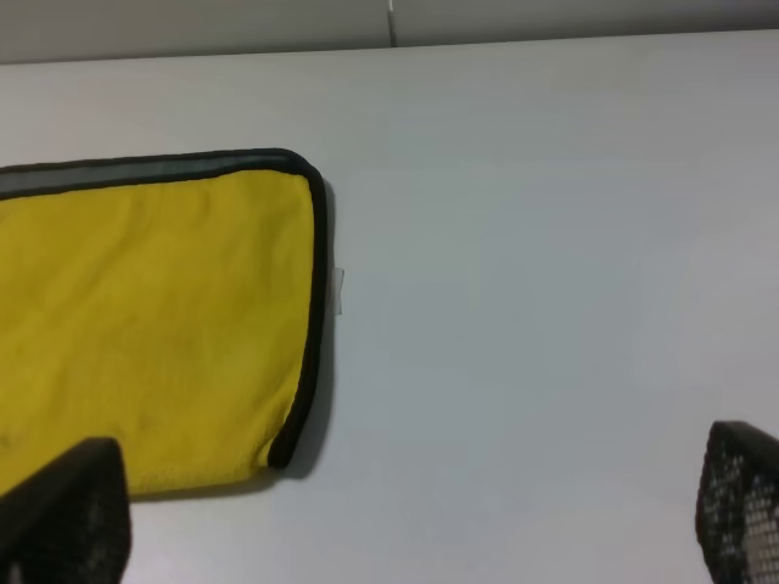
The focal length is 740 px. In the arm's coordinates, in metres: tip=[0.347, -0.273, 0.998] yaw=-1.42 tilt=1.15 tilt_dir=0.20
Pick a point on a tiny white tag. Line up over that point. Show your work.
Tiny white tag: at (338, 287)
Going straight down, the gripper lands: below the picture
Offset right in the picture ≈ -0.053 m
Offset up in the picture ≈ 0.276 m
Picture right, in the arm's axes = (cos(yaw), sin(yaw)) = (cos(-1.42), sin(-1.42)) = (0.150, -0.989)
Picture up, in the arm's axes = (-sin(yaw), cos(yaw)) = (0.989, 0.150)
Move = offset right × picture right + offset up × picture up = -0.053 × (0.150, -0.989) + 0.276 × (0.989, 0.150) = (0.265, 0.094) m
Goal = tip + move = (0.347, -0.273) + (0.265, 0.094) = (0.612, -0.179) m
Distance to move = √(0.265² + 0.094²) = 0.281 m
Lined up to begin with (within 0.02 m)? 0.281 ≥ 0.02, so no
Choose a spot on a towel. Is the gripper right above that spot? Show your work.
Towel: at (157, 316)
Going straight down, the gripper lands: below the picture
Offset right in the picture ≈ -0.164 m
Offset up in the picture ≈ 0.250 m
Picture right, in the arm's axes = (cos(yaw), sin(yaw)) = (cos(-1.42), sin(-1.42)) = (0.150, -0.989)
Picture up, in the arm's axes = (-sin(yaw), cos(yaw)) = (0.989, 0.150)
Move = offset right × picture right + offset up × picture up = -0.164 × (0.150, -0.989) + 0.250 × (0.989, 0.150) = (0.223, 0.200) m
Goal = tip + move = (0.347, -0.273) + (0.223, 0.200) = (0.570, -0.073) m
Distance to move = √(0.223² + 0.200²) = 0.300 m
Lined up (within 0.02 m)? 0.300 ≥ 0.02, so no
